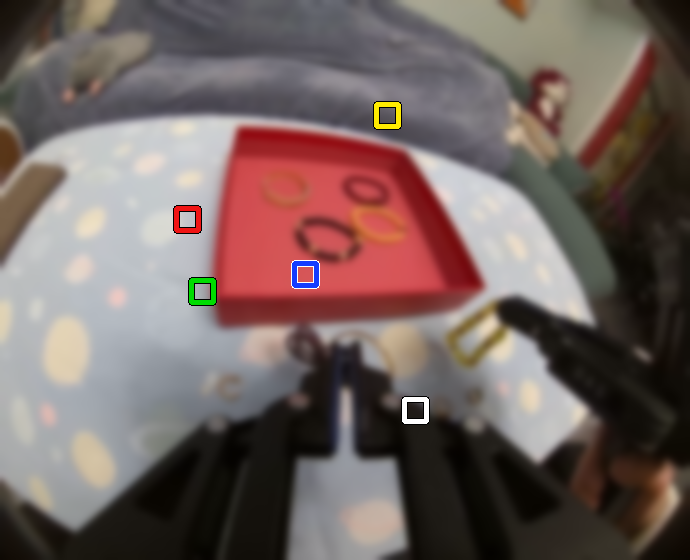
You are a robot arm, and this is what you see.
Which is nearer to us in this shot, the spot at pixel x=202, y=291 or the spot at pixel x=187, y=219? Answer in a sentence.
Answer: When the spot at pixel x=202, y=291 and the spot at pixel x=187, y=219 are compared by distance to the camera, the closer is the spot at pixel x=202, y=291.
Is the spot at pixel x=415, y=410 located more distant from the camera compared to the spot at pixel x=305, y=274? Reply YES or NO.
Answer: NO
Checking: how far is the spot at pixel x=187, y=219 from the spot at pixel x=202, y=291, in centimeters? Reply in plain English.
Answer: Straight-line distance, the spot at pixel x=187, y=219 to the spot at pixel x=202, y=291: 9 cm.
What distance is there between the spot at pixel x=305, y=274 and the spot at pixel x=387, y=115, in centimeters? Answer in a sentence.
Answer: From the spot at pixel x=305, y=274 to the spot at pixel x=387, y=115 it is 83 cm.
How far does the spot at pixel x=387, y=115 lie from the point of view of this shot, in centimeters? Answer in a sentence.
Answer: The spot at pixel x=387, y=115 lies at roughly 80 cm from the camera.
